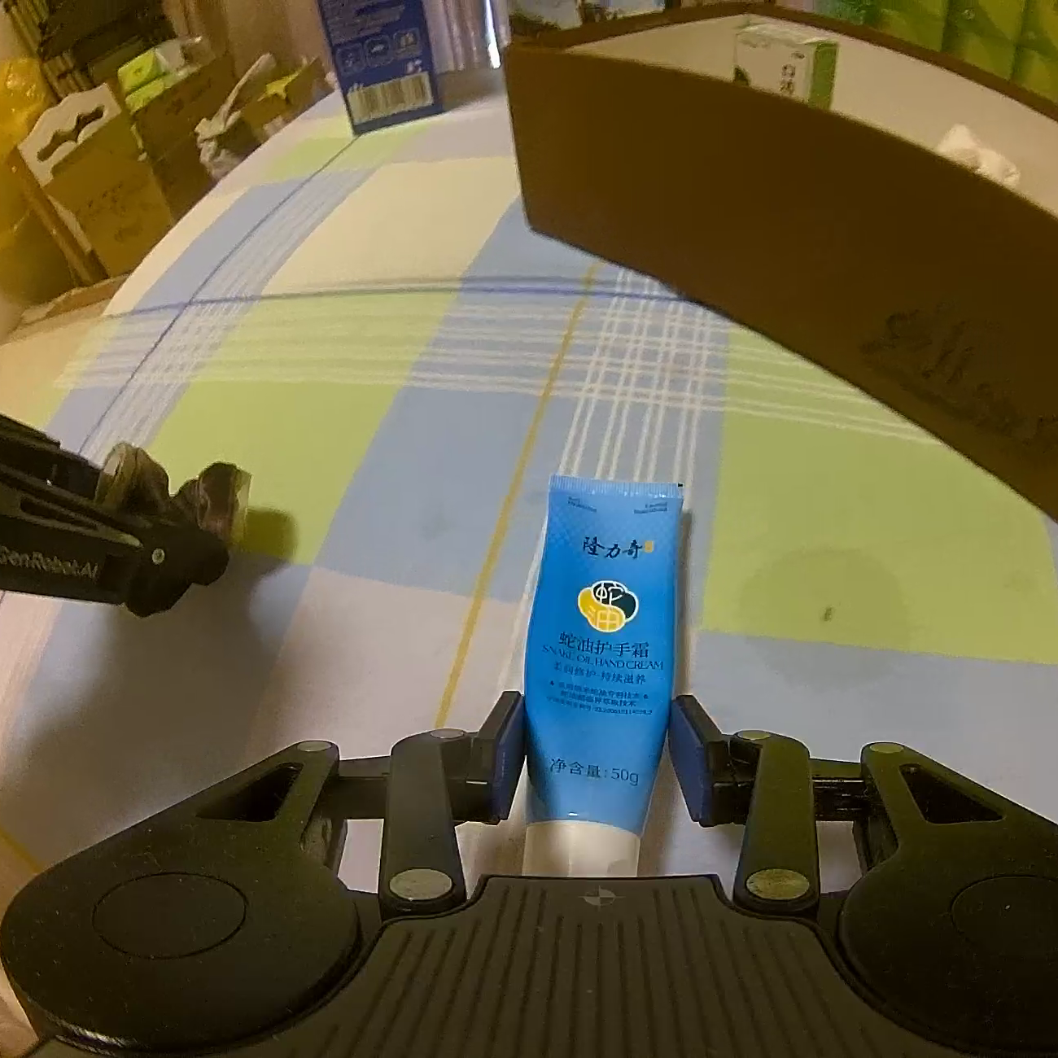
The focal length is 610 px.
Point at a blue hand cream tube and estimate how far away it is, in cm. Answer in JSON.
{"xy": [601, 630], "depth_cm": 15.5}
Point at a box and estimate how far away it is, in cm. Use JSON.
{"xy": [376, 75], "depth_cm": 39.0}
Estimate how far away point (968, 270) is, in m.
0.166
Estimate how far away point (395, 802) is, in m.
0.074
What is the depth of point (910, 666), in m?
0.186
